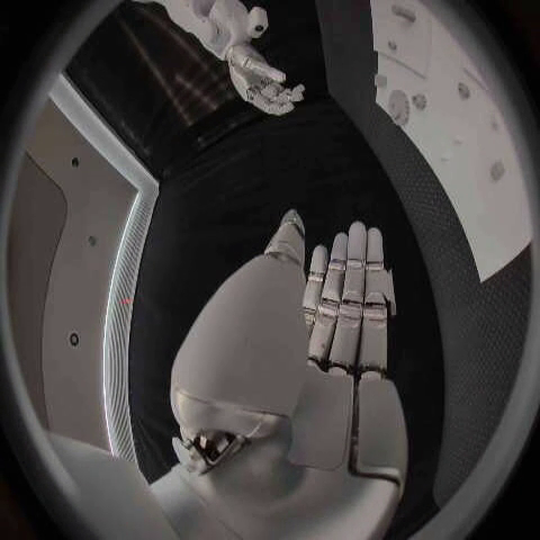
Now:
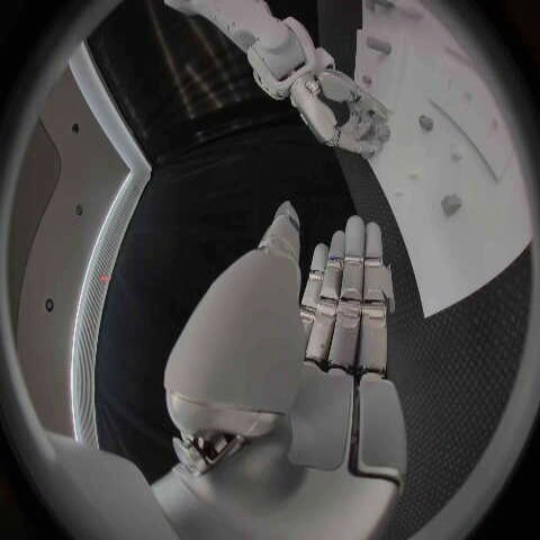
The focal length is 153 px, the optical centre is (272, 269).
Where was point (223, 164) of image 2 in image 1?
[230, 164]
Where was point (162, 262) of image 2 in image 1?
[183, 273]
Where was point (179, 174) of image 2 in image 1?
[187, 183]
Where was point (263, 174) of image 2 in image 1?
[273, 165]
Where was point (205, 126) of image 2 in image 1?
[204, 130]
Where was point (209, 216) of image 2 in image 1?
[225, 218]
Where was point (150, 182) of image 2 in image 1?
[159, 198]
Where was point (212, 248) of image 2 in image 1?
[232, 248]
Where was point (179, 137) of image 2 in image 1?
[181, 147]
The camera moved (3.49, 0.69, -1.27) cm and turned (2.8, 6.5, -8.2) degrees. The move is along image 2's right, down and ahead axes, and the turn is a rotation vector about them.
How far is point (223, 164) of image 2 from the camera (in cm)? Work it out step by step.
Same point in image 1: (230, 164)
Lens distortion: too large to triangulate
Estimated depth ≈ 109.6 cm
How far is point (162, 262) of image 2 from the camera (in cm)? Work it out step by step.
Same point in image 1: (183, 273)
Lens distortion: too large to triangulate
Estimated depth ≈ 83.3 cm
